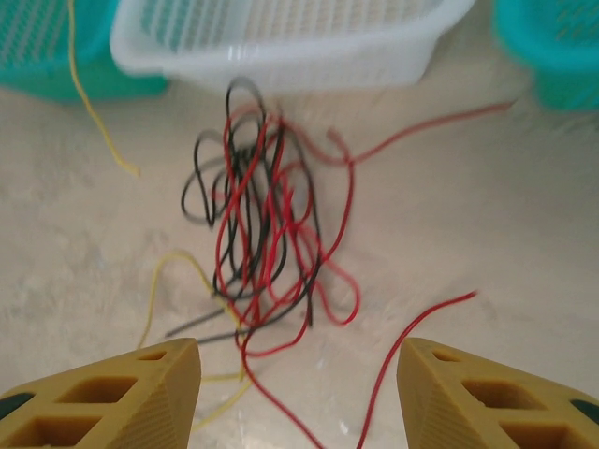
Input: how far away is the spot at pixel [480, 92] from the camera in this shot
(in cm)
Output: around 28 centimetres
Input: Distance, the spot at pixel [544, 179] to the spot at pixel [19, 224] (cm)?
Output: around 54 centimetres
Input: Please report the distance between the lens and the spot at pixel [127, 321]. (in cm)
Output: around 35 centimetres
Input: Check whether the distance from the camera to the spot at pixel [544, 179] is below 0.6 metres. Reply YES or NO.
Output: YES
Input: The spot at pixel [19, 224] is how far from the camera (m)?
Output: around 0.44 metres
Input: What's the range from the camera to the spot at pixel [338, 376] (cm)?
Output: around 26 centimetres
